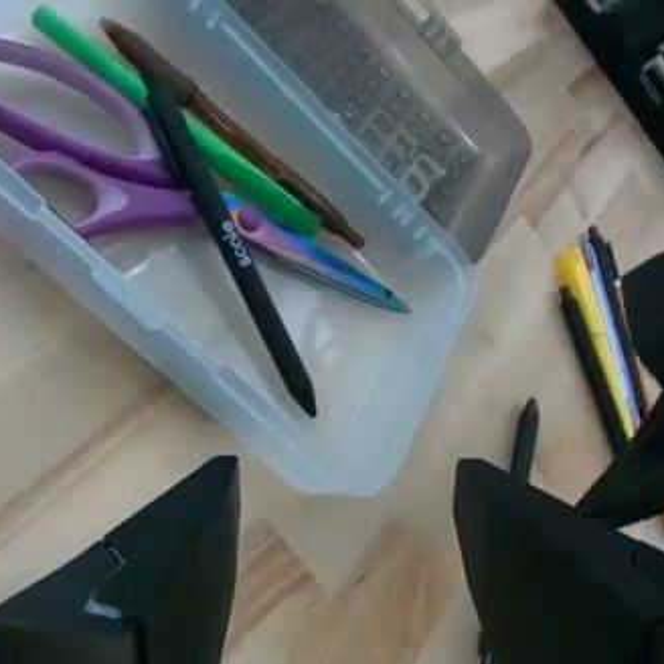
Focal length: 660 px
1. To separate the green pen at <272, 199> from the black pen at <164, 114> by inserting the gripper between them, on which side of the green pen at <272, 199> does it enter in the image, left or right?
left
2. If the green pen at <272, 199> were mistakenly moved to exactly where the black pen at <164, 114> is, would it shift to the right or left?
left
